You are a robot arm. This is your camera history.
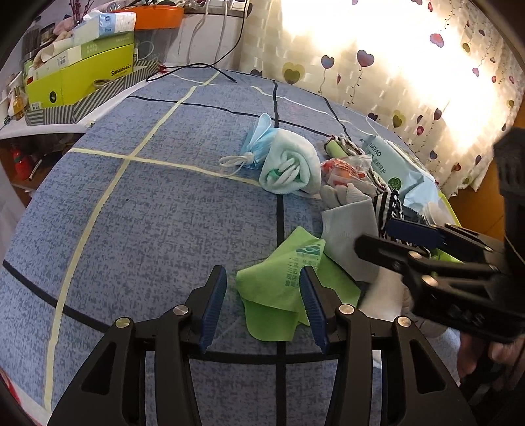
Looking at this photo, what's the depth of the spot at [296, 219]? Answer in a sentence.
The spot at [296, 219] sits about 18.5 centimetres away.
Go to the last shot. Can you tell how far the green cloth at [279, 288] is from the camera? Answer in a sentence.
The depth is 12.4 centimetres.
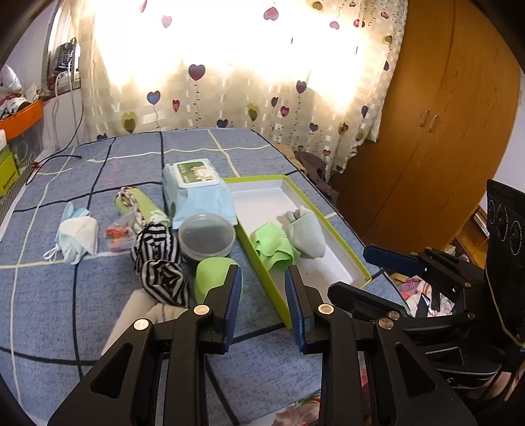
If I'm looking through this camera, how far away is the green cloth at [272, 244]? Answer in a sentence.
It's roughly 30.4 centimetres from the lens.
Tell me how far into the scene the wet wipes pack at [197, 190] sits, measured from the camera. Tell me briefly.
27.4 centimetres, roughly.
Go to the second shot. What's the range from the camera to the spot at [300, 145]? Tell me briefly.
About 100.3 centimetres.
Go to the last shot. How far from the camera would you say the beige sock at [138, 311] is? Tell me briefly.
Looks like 17.5 centimetres.
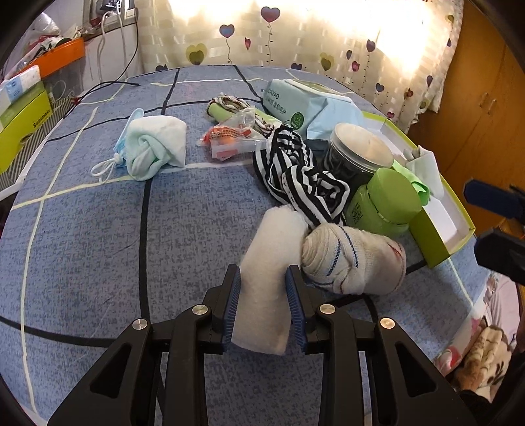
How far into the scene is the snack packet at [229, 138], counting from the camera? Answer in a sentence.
That's 17.4 centimetres.
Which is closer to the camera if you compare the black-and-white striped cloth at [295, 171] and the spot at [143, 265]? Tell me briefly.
Should be the spot at [143, 265].
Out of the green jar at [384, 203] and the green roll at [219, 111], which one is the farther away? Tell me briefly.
The green roll, I'd say.
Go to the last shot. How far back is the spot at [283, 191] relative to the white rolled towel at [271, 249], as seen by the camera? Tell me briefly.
Roughly 3.5 centimetres.
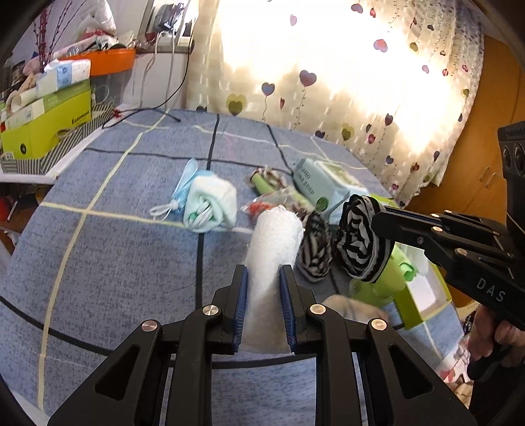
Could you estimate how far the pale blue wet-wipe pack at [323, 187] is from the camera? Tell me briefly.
About 30.9 centimetres from the camera.
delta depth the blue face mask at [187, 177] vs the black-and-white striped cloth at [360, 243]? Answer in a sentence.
I'd say 10.8 centimetres.
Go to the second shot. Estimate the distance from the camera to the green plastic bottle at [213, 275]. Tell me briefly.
Somewhere near 19.9 centimetres.
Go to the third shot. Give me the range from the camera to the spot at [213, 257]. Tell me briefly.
14.3 centimetres or so.
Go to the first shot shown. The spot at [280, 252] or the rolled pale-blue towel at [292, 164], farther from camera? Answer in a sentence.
The rolled pale-blue towel at [292, 164] is deeper.
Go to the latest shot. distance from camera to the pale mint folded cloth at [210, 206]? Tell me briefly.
21.7 centimetres from the camera.
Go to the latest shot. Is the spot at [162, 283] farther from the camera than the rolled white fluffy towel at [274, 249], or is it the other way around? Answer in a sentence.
The spot at [162, 283] is the farther one.
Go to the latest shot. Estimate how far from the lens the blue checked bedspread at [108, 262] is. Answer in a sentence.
The blue checked bedspread at [108, 262] sits about 16.3 centimetres away.
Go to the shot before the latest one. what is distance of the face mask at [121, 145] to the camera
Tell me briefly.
Maybe 16.4 centimetres.
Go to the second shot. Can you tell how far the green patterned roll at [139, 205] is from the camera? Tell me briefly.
Estimated at 27.5 centimetres.
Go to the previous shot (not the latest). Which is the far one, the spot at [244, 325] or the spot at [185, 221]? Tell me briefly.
The spot at [185, 221].
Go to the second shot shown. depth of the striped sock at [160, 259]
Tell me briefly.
Approximately 23.2 centimetres.
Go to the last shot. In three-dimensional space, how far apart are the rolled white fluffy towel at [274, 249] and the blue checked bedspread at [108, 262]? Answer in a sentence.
My estimate is 17.3 centimetres.
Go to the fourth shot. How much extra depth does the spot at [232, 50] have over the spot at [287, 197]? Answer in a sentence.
The spot at [232, 50] is 18.1 centimetres farther back.
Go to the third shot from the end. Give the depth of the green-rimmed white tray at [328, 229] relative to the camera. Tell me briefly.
About 34.7 centimetres.
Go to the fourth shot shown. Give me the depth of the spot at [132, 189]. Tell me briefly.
24.4 centimetres or so.
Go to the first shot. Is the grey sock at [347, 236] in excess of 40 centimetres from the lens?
No
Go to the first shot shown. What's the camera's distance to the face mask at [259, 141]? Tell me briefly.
19.5 centimetres.
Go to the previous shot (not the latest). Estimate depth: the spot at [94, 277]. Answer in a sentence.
The camera is 11.4 centimetres from the spot at [94, 277].
